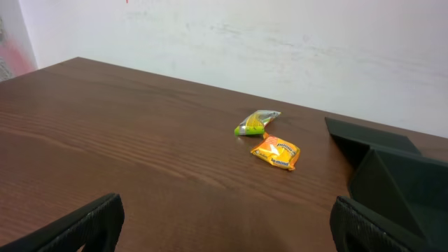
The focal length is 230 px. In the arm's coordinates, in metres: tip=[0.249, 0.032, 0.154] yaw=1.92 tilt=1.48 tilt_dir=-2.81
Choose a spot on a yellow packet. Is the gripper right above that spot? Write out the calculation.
Yellow packet: at (277, 151)
Where the gripper would land: below the image
Gap right in the image ≈ 0.110 m
Gap up in the image ≈ 0.238 m
Image right, in the arm's axes = (cos(yaw), sin(yaw)) = (cos(1.92), sin(1.92)) = (-0.342, 0.940)
Image up, in the arm's axes = (-sin(yaw), cos(yaw)) = (-0.940, -0.342)
Move = gap right × image right + gap up × image up = 0.110 × (-0.342, 0.940) + 0.238 × (-0.940, -0.342) = (-0.261, 0.022) m
Target = tip + move = (0.249, 0.032) + (-0.261, 0.022) = (-0.012, 0.054) m
Length of the move = √((-0.261)² + 0.022²) = 0.262 m
Lined up (within 0.02 m)? 0.262 ≥ 0.02, so no
